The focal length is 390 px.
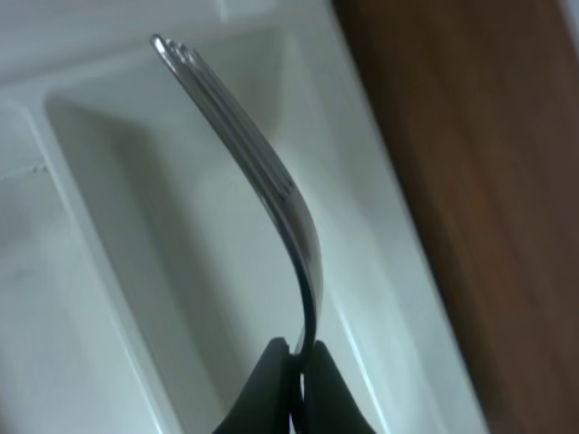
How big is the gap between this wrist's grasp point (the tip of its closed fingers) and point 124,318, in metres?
0.075

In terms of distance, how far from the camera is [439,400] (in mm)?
167

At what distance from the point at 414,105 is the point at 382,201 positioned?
9.3cm

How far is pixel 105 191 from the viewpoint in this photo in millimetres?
158

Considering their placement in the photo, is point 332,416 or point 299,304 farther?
point 299,304

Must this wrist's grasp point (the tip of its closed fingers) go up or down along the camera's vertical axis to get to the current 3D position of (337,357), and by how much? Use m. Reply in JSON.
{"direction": "down", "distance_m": 0.041}

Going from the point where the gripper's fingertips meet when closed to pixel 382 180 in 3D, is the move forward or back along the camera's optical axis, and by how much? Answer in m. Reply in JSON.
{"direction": "forward", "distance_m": 0.070}

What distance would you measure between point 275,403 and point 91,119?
0.476 feet

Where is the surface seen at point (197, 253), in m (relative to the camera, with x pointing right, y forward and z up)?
(-0.045, 0.191, -0.018)

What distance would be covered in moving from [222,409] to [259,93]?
0.156m

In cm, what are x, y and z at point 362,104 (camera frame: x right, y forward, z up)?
(3.1, 16.5, 4.8)

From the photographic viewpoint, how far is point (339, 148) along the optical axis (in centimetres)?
16.3

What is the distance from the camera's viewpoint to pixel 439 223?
229 mm

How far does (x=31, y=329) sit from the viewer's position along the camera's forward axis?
17.4 centimetres

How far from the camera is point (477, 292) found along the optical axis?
233mm

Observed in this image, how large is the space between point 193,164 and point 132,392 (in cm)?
11.1

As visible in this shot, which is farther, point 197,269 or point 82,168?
point 197,269

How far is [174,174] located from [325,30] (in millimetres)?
94

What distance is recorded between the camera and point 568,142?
0.258 m

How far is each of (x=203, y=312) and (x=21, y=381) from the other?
82mm

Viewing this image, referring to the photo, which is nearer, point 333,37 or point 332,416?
point 332,416

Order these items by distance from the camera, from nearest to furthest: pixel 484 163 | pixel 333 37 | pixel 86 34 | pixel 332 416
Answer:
pixel 332 416
pixel 333 37
pixel 86 34
pixel 484 163

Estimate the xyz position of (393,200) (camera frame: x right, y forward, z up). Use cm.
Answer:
(4.4, 16.6, 0.7)

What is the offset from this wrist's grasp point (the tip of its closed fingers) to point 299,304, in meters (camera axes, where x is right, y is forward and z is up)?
(0.004, 0.107, -0.011)

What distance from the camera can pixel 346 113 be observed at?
0.537 ft

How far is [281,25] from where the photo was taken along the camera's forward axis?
16.1cm

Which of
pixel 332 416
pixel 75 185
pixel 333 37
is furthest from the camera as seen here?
pixel 333 37
